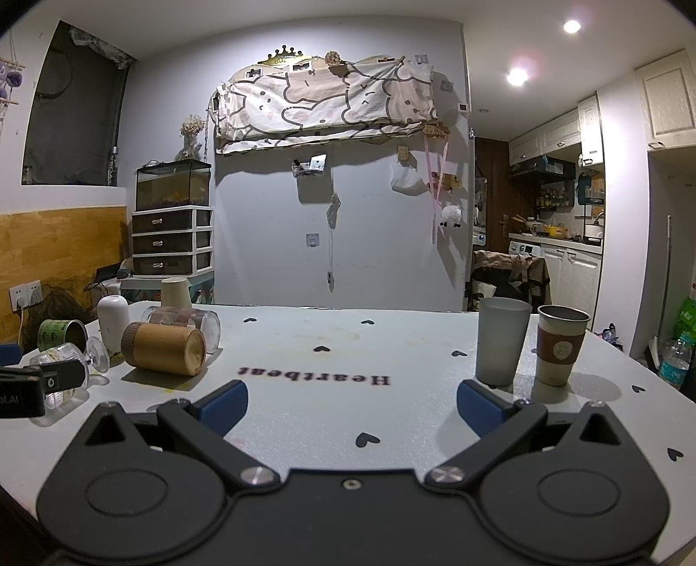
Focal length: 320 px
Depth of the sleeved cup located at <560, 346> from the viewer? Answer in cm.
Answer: Approx. 37.4 cm
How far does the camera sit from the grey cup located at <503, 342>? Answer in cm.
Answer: Approx. 39.4 cm
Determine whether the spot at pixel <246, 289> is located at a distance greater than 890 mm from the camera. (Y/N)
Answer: Y
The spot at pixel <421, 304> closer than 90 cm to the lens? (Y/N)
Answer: N
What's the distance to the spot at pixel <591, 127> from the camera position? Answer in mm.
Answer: Approx. 1495 mm
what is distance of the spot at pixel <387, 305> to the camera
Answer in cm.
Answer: Approx. 137.7 cm
